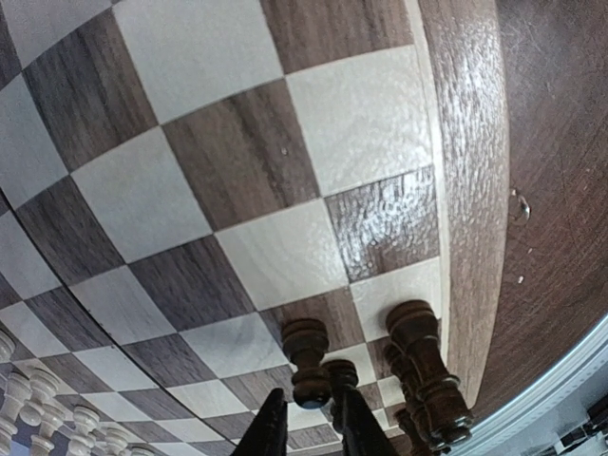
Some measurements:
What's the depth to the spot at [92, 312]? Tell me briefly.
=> 9.1cm from the camera.
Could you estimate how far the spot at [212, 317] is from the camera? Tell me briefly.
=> Approximately 9.7cm.
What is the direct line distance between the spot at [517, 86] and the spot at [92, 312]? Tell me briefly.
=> Straight line: 16.8cm.
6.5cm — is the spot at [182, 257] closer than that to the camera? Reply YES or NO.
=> NO
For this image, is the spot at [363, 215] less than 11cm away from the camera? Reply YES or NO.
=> YES
